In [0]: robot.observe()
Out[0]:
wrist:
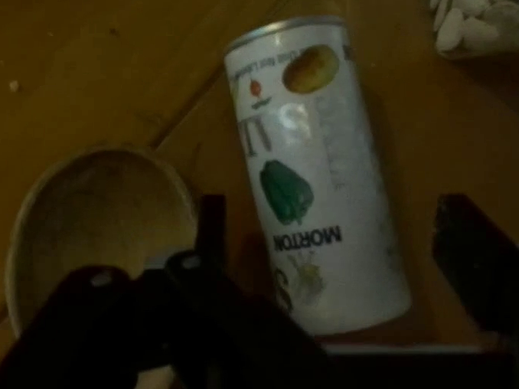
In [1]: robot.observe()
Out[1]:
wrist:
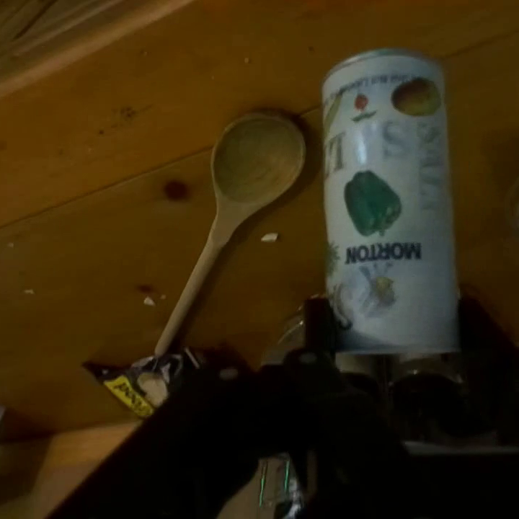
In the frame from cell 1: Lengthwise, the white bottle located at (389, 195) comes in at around 0.087 m.
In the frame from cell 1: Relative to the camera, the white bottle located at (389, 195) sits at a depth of 0.150 m.
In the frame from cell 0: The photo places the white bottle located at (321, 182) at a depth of 0.156 m.
